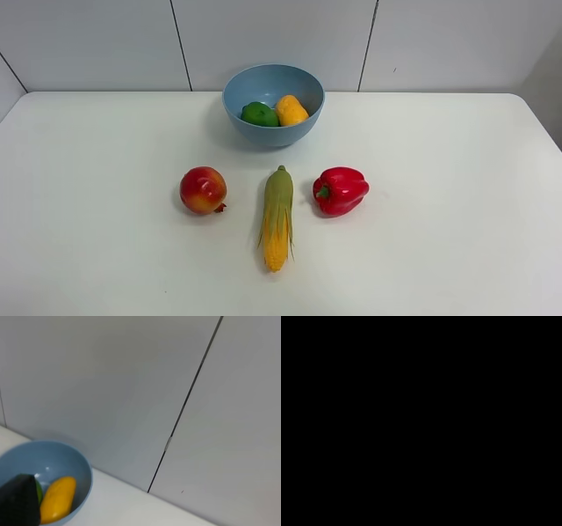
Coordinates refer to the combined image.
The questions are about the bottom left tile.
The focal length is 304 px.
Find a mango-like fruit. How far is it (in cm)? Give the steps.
Location: (58, 499)
Opposite edges: (44, 497), (71, 504)
Size in pixels = √((71 − 44)² + (504 − 497)²) = 28 px
Actual size ≈ 5.6 cm
Distance from the camera = focal length × actual size / size in pixels = 304 × 5.6 / 28 = 60.8 cm
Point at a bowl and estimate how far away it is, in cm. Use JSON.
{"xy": [47, 457], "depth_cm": 69.1}
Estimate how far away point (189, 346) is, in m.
0.457
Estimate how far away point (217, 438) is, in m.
0.566
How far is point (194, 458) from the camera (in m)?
0.623
